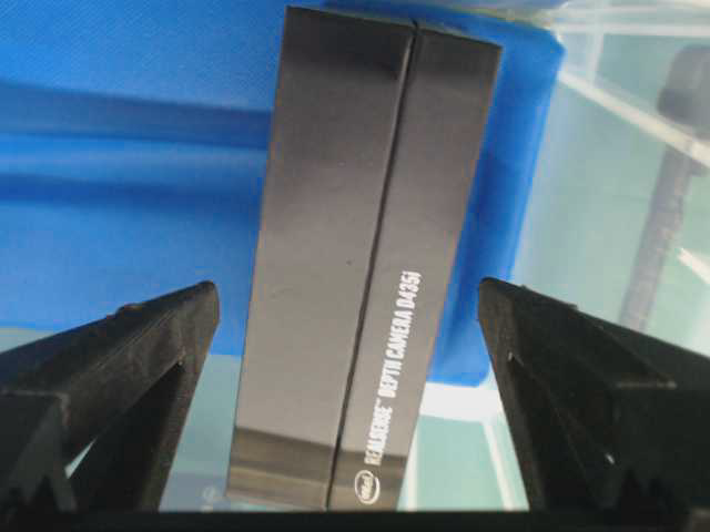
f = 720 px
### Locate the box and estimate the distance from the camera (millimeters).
(355, 222), 184 mm

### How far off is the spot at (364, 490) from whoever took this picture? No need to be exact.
212 mm

